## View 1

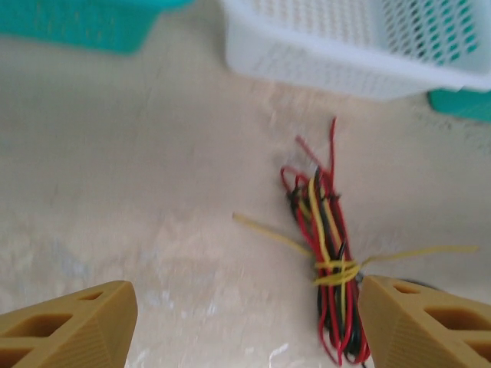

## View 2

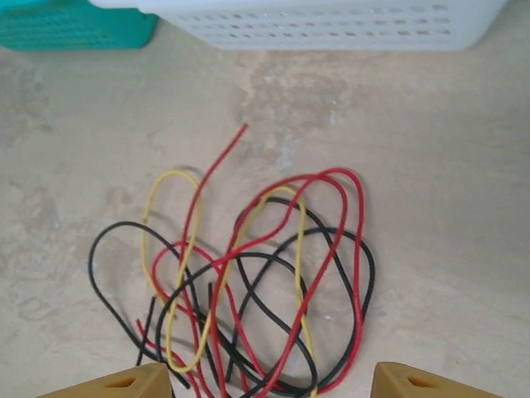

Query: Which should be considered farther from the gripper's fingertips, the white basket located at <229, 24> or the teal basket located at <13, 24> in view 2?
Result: the teal basket
